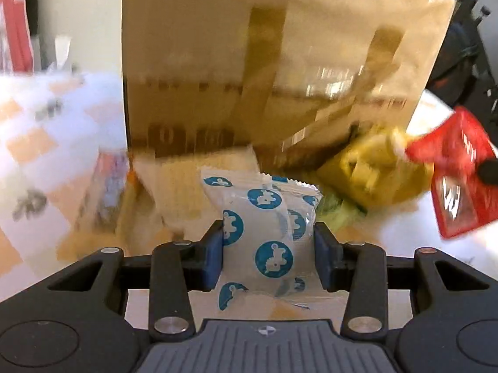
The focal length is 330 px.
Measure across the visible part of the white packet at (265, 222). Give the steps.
Real span ≈ 5.5 cm
Opposite edges: (259, 173), (275, 296)
Span in pixels = √((275 - 259)² + (296 - 173)²) = 124 px
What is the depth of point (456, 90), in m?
1.45
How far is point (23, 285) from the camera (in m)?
0.18
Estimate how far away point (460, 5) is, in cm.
134.1
